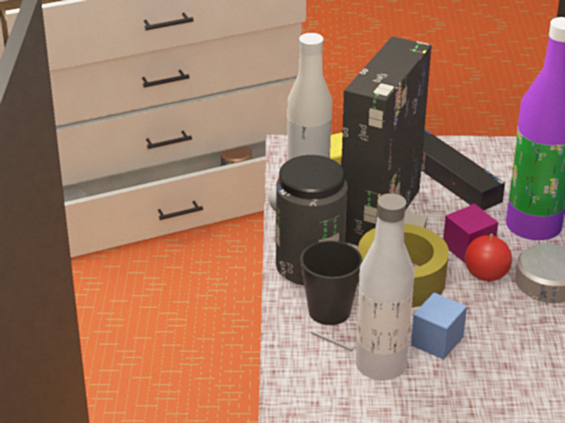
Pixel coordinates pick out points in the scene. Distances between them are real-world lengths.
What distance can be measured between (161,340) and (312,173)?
1169 millimetres

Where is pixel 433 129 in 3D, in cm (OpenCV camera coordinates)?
(39.4, -21.5, 333.0)

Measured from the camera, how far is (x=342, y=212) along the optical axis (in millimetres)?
1571

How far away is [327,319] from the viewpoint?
1546 mm

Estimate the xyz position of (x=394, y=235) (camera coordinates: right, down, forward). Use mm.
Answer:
(120, 26, 1373)

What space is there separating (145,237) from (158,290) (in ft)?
0.58

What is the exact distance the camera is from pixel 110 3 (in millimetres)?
2573

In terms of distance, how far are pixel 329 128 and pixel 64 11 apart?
0.99 m

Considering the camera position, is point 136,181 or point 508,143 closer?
point 508,143

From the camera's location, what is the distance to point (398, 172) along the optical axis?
166.9 cm

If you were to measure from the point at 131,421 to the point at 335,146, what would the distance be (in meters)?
0.88

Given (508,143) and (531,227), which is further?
(508,143)

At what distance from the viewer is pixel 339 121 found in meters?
3.36

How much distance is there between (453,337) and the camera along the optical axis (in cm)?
150.5

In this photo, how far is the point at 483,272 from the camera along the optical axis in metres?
1.60

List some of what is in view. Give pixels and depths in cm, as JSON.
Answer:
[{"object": "cup", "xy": [330, 292], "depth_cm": 151.3}, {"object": "box", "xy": [384, 131], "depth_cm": 156.7}]

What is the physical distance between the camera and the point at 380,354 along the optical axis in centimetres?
145.3

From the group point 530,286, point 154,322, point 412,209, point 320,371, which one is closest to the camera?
point 320,371
